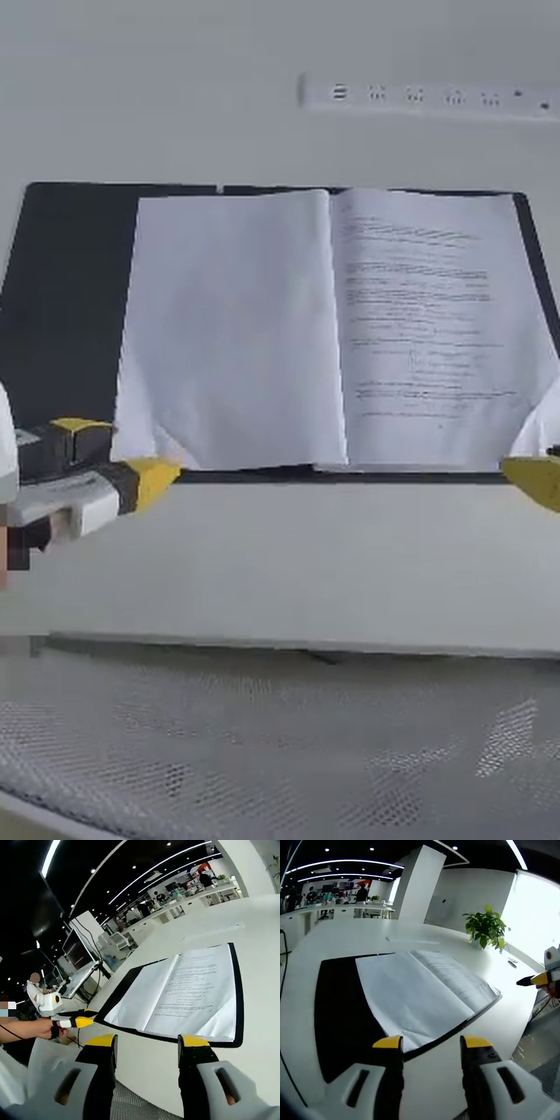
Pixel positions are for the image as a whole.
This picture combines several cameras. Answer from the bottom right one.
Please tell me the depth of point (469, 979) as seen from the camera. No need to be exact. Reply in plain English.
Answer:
Judging by eye, point (469, 979) is 36 cm from the camera.
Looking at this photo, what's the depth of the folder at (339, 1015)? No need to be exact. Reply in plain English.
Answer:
The folder at (339, 1015) has a depth from the camera of 17 cm.
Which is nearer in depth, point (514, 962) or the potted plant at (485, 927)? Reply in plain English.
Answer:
Of point (514, 962) and the potted plant at (485, 927), nearest the camera position is the potted plant at (485, 927).
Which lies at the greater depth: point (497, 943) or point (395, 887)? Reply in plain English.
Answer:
Of point (497, 943) and point (395, 887), the one sitting further away is point (395, 887).
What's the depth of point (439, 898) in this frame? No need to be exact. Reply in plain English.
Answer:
The distance between the camera and point (439, 898) comes out to 297 cm.
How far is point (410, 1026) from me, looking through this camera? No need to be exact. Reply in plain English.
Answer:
Point (410, 1026) sits 19 cm from the camera.
